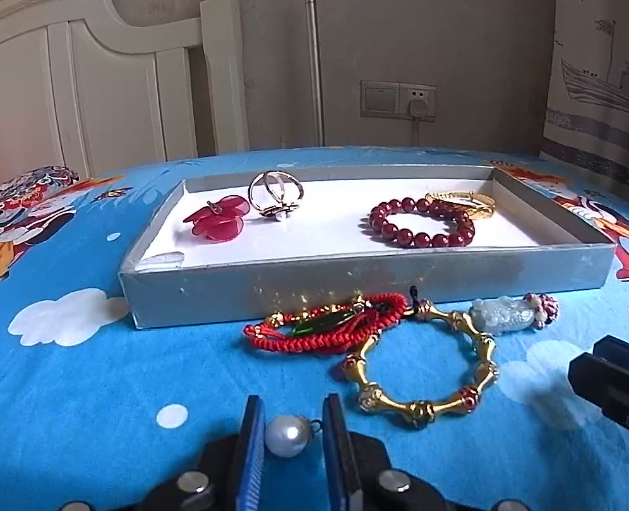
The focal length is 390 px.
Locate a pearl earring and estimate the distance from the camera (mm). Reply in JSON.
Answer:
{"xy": [285, 435], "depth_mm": 114}

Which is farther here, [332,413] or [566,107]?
[566,107]

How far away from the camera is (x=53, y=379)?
0.487ft

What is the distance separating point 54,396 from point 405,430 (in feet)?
0.497

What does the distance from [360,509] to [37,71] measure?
3.908ft

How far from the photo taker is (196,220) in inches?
10.44

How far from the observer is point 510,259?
19.0 cm

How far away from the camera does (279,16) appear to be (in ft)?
2.552

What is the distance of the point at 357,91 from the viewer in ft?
2.780

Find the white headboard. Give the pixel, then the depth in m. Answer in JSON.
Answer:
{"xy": [74, 87], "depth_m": 0.810}

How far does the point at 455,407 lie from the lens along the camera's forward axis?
0.130 m

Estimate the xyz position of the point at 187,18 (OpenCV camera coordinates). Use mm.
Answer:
(-289, -584, 782)

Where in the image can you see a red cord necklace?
[326,327]

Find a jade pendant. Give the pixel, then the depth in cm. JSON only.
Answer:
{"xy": [514, 313], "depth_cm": 17.2}

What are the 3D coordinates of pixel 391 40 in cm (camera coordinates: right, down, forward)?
(17.8, -49.9, 79.0)

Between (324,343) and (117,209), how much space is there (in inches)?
12.09

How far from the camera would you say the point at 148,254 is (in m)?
0.213

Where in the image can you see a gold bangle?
(463, 205)

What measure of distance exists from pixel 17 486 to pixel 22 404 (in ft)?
0.157

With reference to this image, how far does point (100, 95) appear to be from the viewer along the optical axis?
2.695ft

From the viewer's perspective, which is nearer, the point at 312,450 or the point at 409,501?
the point at 409,501

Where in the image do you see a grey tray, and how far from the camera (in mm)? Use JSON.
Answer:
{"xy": [358, 282], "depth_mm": 185}

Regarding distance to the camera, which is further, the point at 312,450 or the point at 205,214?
the point at 205,214
